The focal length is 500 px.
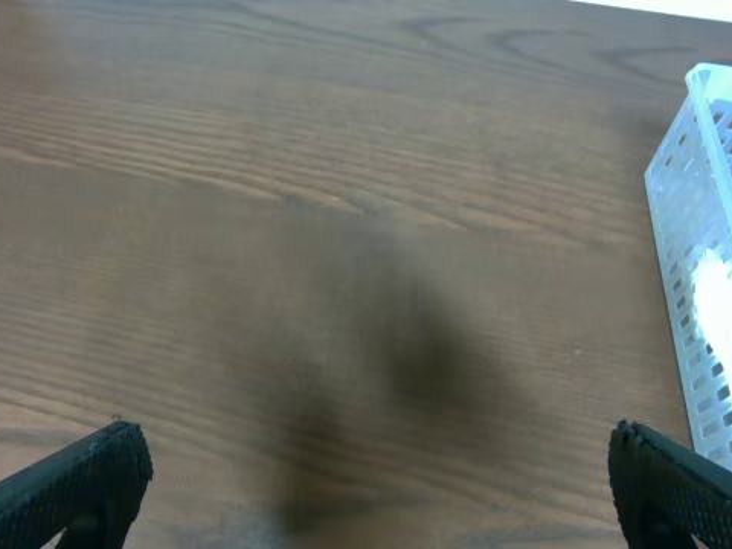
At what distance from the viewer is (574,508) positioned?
0.833ft

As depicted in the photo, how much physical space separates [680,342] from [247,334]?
26.4 centimetres

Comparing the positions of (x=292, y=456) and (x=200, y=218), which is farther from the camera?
(x=200, y=218)

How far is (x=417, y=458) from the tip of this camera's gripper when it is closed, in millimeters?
183

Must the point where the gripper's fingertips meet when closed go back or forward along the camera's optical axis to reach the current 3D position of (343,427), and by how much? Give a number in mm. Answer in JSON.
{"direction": "forward", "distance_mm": 177}

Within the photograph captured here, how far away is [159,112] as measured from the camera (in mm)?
408

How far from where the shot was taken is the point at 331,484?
0.256 m

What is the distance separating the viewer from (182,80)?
432mm

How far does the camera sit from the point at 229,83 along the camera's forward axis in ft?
1.417

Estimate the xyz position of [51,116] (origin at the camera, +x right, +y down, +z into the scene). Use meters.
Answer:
(-0.253, -0.127, 0.399)

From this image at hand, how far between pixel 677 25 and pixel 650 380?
426 millimetres

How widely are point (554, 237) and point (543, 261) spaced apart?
2.5 cm

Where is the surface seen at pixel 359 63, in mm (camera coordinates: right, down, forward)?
(-6, -194, 455)

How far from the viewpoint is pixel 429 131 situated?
0.407 meters

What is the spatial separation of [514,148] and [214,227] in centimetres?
24.2

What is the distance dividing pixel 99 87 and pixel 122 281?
0.680ft

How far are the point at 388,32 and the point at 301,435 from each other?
392mm

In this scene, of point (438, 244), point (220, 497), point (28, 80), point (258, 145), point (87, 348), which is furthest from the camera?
point (28, 80)

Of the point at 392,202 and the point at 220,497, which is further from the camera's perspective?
the point at 392,202

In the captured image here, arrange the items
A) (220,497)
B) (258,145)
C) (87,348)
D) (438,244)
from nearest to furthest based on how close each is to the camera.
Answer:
1. (220,497)
2. (87,348)
3. (438,244)
4. (258,145)

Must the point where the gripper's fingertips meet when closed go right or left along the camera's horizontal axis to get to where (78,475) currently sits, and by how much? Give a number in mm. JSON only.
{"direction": "left", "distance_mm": 44}

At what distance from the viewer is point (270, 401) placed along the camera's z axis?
0.913 feet

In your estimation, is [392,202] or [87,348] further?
[392,202]

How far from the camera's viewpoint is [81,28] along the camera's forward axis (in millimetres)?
469

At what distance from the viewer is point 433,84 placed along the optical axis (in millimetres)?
442

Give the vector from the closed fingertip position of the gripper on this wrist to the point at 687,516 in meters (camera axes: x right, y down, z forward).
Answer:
(0.047, 0.002, -0.023)

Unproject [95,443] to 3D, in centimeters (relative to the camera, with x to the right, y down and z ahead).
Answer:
(-4.4, 2.8, 8.1)
